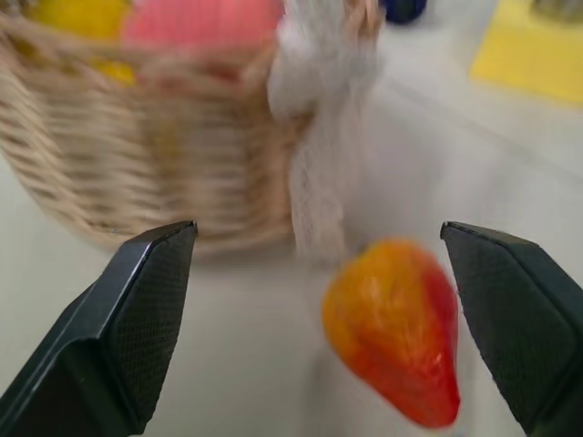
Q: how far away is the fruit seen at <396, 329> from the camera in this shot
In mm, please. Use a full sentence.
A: Seen from the camera, the fruit seen at <396, 329> lies at a depth of 125 millimetres.
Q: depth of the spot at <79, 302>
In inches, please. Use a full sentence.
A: The range from the camera to the spot at <79, 302> is 2.5 inches.
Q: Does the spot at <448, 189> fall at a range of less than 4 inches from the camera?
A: nope
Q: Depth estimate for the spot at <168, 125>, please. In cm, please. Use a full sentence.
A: The spot at <168, 125> is at a depth of 12.4 centimetres.
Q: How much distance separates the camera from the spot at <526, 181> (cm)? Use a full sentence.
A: In camera coordinates, the spot at <526, 181> has a depth of 23.4 centimetres.
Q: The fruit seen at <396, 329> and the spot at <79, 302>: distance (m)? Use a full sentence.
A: The estimated distance from the spot at <79, 302> to the fruit seen at <396, 329> is 0.100 metres.
